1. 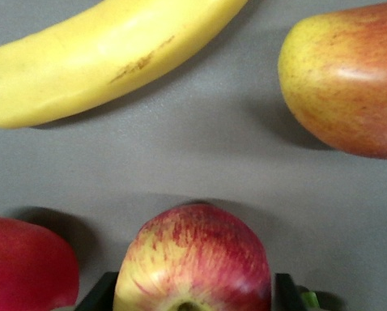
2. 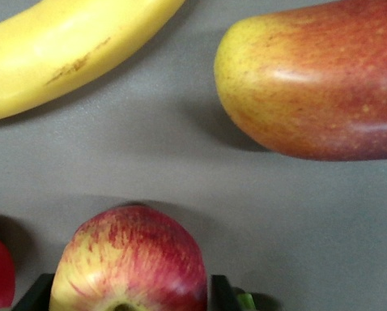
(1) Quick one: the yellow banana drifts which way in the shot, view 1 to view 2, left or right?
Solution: Left.
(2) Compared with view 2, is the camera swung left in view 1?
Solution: Yes.
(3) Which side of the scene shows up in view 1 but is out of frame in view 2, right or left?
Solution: Left.
